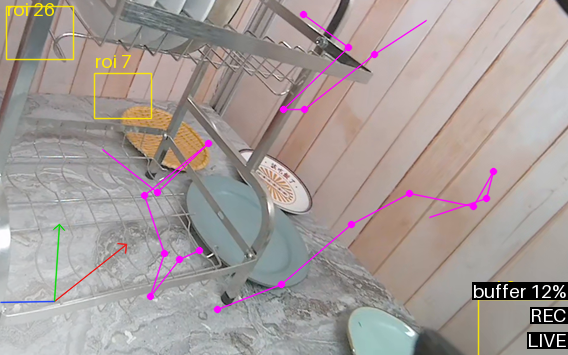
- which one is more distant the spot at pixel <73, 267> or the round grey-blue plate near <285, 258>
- The round grey-blue plate near <285, 258>.
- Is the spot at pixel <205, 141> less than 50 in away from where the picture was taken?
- Yes.
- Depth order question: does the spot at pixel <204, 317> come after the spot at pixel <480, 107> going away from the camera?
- No.
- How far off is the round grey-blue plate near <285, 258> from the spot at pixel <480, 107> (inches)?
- Approx. 16.9 in.
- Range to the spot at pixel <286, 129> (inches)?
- Approx. 40.2 in.
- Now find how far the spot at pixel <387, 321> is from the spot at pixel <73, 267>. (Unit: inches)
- Approx. 19.0 in.
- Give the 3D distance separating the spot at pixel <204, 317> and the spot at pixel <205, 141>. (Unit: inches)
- Approx. 16.5 in.
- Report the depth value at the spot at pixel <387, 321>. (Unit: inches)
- Approx. 29.1 in.
